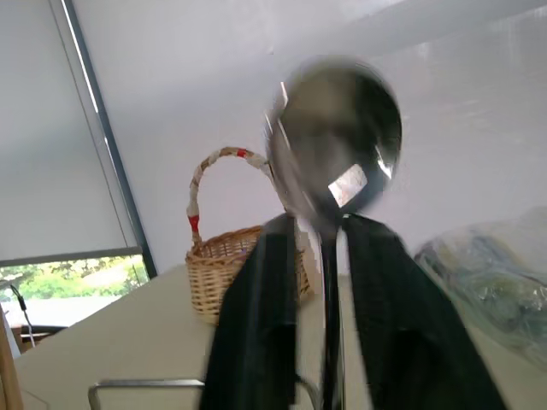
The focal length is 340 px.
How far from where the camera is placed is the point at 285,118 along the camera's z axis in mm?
106

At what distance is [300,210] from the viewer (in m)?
0.108

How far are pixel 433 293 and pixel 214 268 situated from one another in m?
0.448

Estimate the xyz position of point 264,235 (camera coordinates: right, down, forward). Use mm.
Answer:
(-1, 8, 89)

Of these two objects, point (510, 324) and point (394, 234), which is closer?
point (394, 234)

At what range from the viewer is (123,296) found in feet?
2.323

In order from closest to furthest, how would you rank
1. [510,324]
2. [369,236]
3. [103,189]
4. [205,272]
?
1. [369,236]
2. [510,324]
3. [205,272]
4. [103,189]

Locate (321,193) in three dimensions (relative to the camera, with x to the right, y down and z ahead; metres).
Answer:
(0.016, -0.003, 0.106)

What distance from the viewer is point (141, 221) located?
113.7 centimetres

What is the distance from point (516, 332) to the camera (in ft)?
1.098

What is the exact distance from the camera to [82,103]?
107.5 centimetres

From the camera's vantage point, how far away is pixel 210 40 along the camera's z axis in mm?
820

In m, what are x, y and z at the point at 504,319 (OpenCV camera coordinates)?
(0.241, 0.119, 0.341)

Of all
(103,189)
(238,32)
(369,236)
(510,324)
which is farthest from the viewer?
(103,189)

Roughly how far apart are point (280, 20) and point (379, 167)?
2.407ft

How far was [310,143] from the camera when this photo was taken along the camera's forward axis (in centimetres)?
10.7

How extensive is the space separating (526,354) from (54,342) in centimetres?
67.5

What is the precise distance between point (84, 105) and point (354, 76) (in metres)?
1.186

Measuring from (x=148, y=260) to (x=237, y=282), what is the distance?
3.888 ft

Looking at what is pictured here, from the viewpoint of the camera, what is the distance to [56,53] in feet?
3.489

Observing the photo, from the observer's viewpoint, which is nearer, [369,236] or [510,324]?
[369,236]

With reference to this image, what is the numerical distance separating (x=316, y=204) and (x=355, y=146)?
23 millimetres

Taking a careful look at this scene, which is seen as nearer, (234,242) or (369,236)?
(369,236)
